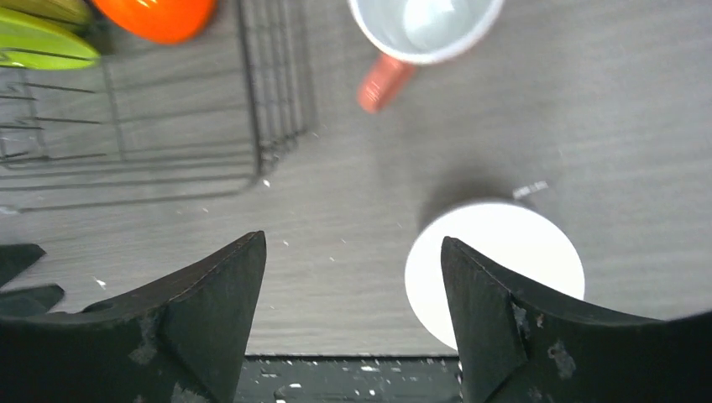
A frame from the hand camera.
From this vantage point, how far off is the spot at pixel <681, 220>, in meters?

Around 0.270 m.

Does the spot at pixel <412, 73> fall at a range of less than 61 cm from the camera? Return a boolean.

True

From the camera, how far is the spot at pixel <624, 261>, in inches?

I'd say 11.3 in.

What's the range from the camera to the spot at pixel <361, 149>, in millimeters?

Roughly 322 mm from the viewpoint.

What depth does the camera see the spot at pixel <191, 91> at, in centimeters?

The spot at pixel <191, 91> sits about 35.1 cm away.

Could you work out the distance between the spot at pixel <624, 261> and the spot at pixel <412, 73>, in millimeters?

Straight line: 227 mm.

